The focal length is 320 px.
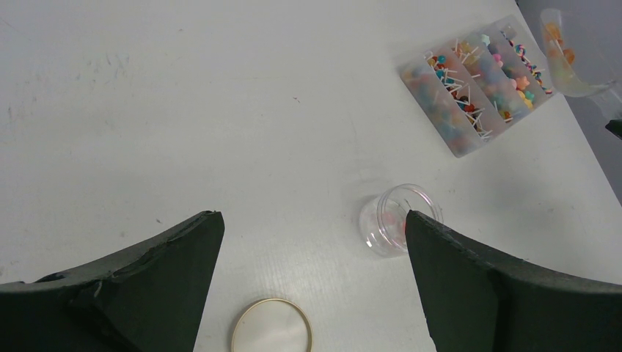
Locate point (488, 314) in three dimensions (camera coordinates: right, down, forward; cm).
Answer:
(4.2, 3.3, 7.7)

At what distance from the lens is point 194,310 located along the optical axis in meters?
0.12

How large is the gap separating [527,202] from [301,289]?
1.375ft

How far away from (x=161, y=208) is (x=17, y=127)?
0.539 feet

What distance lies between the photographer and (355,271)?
0.39m

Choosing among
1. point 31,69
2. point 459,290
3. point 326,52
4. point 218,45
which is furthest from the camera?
point 326,52

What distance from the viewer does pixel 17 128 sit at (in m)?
0.32

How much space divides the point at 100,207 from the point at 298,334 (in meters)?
0.25

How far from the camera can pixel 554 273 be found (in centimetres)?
7.5

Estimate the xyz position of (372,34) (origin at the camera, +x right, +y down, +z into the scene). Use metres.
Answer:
(0.097, -0.245, 0.538)

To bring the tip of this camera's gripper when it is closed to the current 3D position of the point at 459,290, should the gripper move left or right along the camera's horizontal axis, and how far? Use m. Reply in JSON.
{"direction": "right", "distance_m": 0.044}

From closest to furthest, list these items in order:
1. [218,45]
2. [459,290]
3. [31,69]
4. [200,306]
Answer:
[459,290] → [200,306] → [31,69] → [218,45]

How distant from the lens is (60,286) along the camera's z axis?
0.06m

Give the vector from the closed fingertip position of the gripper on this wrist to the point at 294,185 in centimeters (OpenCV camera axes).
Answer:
(-2.5, -1.0, 25.2)

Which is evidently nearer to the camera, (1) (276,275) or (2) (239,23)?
(1) (276,275)

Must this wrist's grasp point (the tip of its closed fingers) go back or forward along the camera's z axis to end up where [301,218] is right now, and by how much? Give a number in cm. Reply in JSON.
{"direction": "forward", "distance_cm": 24.1}

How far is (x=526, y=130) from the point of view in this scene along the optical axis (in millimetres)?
592

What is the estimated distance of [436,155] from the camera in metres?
0.50

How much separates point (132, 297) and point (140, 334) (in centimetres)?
1.2

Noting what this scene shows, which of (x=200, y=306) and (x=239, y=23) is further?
(x=239, y=23)

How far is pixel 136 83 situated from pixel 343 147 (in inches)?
10.65

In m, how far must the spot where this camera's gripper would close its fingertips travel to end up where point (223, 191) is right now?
0.24

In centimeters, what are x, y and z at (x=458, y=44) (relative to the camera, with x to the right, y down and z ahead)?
(24.3, -22.9, 53.8)

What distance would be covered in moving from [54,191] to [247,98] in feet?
0.77

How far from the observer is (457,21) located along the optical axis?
63.1cm

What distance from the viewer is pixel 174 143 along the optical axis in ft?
1.21

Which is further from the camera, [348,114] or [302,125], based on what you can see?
[348,114]
